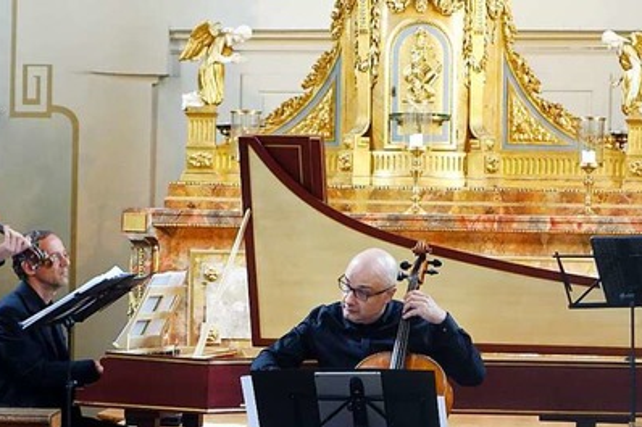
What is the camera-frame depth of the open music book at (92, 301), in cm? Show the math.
Opposite edges: (19, 326), (148, 274)
True size across the line of sight ≈ 42.0 cm
Size in the image = √((148 − 19)² + (326 − 274)²) = 139 px
Focal length ≈ 1550 px
Depth = focal length × true size ÷ size in the image = 1550 × 42.0 ÷ 139 = 468.3 cm
